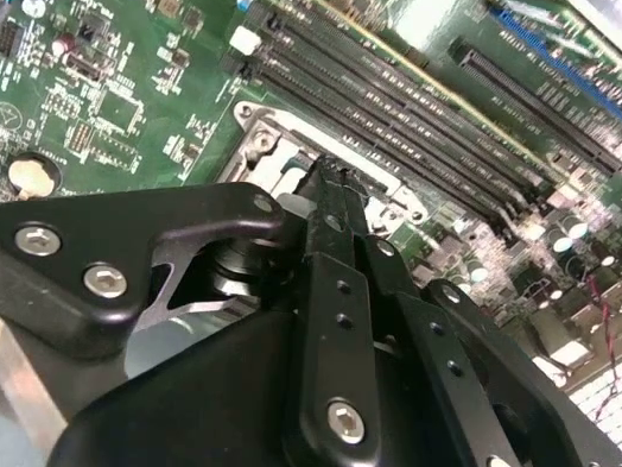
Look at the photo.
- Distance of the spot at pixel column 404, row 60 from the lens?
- Around 151 mm.
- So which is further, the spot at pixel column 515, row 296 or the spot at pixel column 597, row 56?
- The spot at pixel column 515, row 296 lies farther out.
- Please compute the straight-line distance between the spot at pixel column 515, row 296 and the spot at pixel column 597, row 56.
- It comes to 162 mm.
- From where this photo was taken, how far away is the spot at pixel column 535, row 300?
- Somewhere near 247 mm.
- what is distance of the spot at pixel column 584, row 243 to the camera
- 236 mm or so.
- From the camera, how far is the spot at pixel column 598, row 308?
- Roughly 241 mm from the viewpoint.
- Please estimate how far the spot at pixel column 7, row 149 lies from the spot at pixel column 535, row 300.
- approx 266 mm
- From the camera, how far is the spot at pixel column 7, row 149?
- About 204 mm from the camera.
